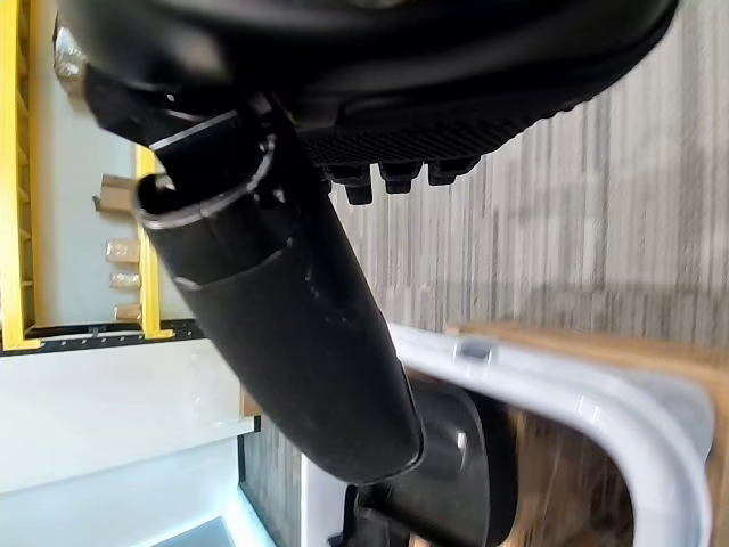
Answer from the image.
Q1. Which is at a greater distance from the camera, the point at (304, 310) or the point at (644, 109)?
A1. the point at (644, 109)

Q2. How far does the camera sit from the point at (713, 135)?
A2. 491 millimeters

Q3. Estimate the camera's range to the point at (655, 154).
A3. 549 millimeters

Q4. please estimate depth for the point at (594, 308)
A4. 612 millimeters

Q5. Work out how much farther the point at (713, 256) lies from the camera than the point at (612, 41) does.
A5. 443 millimeters

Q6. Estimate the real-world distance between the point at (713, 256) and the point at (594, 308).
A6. 174 millimeters

